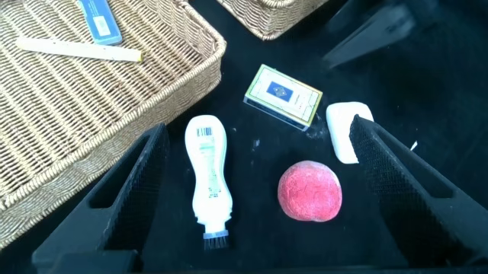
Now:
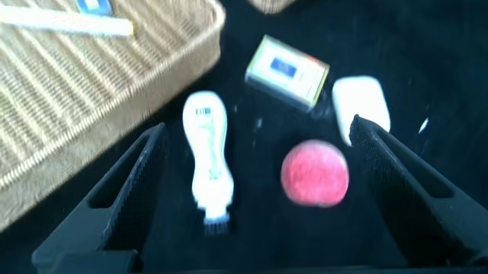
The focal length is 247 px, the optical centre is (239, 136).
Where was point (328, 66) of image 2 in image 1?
[321, 92]
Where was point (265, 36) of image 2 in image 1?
[263, 65]
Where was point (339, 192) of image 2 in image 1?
[333, 207]
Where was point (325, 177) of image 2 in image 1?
[319, 194]
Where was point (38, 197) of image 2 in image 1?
[44, 211]
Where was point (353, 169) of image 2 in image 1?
[346, 186]
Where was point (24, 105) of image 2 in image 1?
[36, 124]
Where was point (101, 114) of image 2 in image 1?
[110, 132]
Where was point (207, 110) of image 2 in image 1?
[207, 129]
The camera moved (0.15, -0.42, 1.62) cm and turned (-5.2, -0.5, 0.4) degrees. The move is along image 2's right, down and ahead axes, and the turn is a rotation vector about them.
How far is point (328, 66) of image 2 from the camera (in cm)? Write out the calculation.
Match in image 1: (321, 92)
Lens distortion: small
Corrected for the turn = (321, 92) rotated by (5.2, 0.5, -0.4) degrees = (325, 68)
Shift in x = 325 − 328 = -3 px, too small to triangulate
Depth by eye ≈ 35.1 cm
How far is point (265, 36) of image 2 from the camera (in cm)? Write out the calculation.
Match in image 1: (263, 65)
Lens distortion: small
Corrected for the turn = (263, 65) rotated by (5.2, 0.5, -0.4) degrees = (265, 40)
Shift in y = 40 − 36 = 4 px, too small to triangulate
Depth by eye ≈ 35.2 cm
